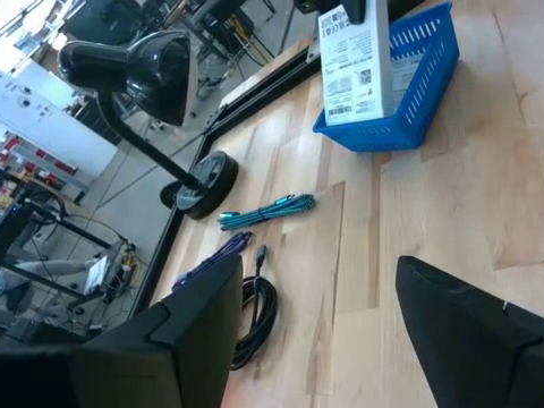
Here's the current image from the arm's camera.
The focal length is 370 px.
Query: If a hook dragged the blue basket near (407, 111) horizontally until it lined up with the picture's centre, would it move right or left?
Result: Left.
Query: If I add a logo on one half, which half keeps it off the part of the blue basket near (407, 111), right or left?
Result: Left.
